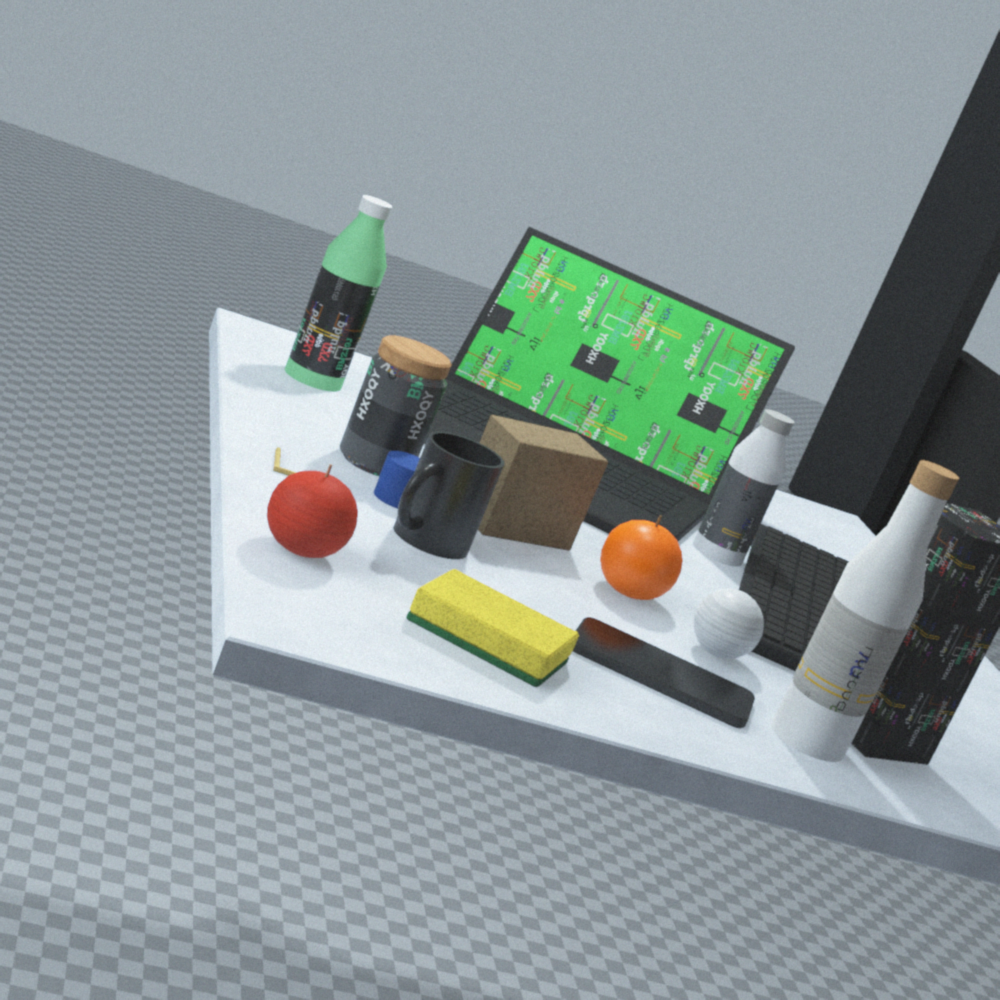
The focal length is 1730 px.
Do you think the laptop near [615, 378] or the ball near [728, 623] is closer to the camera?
The ball
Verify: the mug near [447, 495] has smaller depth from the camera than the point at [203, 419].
Yes
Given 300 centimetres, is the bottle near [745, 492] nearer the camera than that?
Yes
